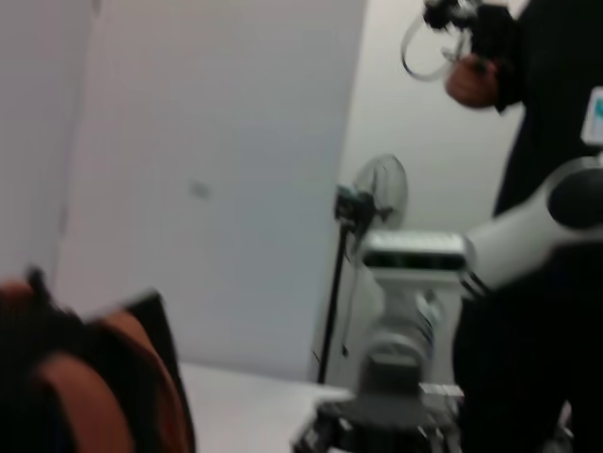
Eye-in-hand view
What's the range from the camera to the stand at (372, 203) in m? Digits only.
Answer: 2.82
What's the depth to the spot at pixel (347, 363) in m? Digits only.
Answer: 3.24
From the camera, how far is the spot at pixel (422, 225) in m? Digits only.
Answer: 2.82
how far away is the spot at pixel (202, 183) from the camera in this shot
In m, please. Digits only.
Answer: 0.86
